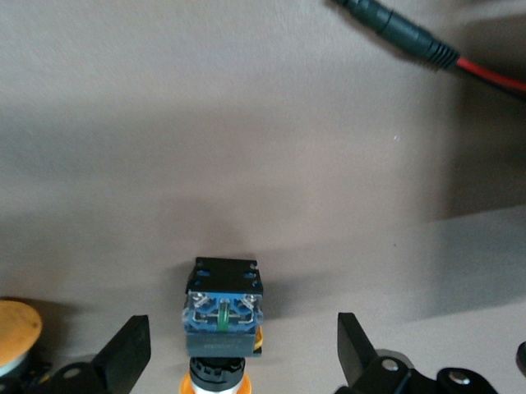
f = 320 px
How far away from the fingertips is the yellow cap @ (x=20, y=322)?
106 millimetres

